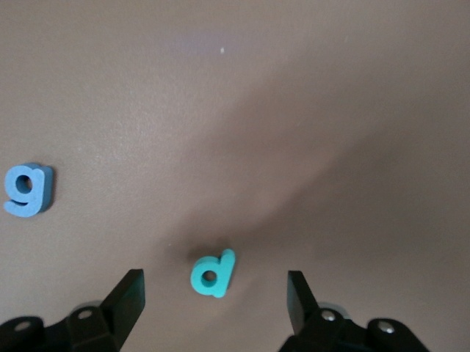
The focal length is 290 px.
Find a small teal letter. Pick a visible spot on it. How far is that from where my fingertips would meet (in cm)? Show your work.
Where the fingertips would meet: at (218, 280), depth ≈ 16.4 cm
Small teal letter: at (214, 287), depth ≈ 18.3 cm
Ahead = object depth - fingertip depth = 18.3 - 16.4 = 1.9 cm
Right of the fingertips ≈ -0.3 cm
Down from the fingertips ≈ 1.2 cm
Distance = sqrt(ahead^2 + right^2 + down^2) = sqrt(1.9^2 + (-0.3)^2 + 1.2^2) = 2.3 cm
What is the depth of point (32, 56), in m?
0.17
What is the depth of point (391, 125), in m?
0.17
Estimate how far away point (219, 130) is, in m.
0.17
